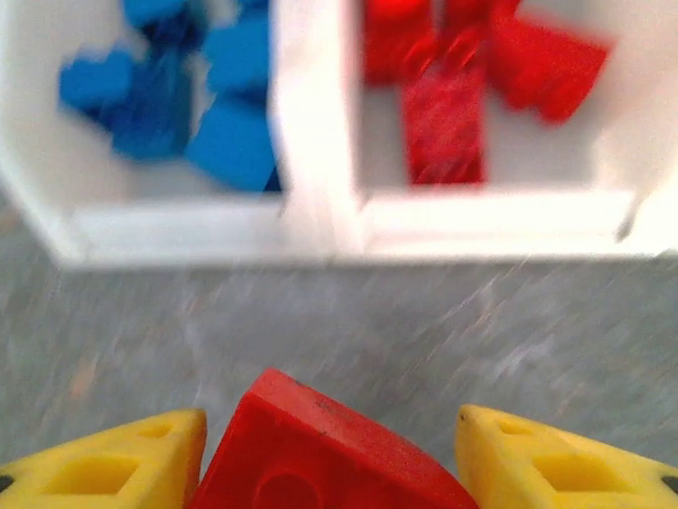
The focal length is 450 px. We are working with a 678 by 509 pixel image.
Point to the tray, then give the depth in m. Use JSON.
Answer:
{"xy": [166, 230], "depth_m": 0.179}

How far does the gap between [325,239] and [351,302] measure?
0.05 metres

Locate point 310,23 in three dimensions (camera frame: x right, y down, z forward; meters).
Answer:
(-0.009, -0.071, 0.140)

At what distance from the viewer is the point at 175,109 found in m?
0.21

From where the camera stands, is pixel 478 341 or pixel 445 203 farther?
pixel 478 341

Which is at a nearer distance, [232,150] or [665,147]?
[665,147]

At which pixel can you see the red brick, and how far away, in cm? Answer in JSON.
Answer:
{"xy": [328, 477], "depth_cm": 7.7}

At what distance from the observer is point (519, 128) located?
0.663ft

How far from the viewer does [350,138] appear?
0.15 meters

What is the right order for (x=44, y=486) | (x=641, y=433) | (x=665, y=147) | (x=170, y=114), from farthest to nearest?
(x=170, y=114)
(x=641, y=433)
(x=665, y=147)
(x=44, y=486)

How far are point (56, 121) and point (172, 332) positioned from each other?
104 mm

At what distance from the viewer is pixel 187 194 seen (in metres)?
0.22

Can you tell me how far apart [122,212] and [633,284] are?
0.689ft

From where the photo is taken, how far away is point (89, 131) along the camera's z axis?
20.0 cm

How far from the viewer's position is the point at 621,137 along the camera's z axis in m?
0.17

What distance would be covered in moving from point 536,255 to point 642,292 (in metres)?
0.04

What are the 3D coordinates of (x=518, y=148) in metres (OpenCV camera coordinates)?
(0.079, -0.047, 0.201)

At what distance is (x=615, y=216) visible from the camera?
152mm

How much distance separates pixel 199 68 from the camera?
23.1 cm
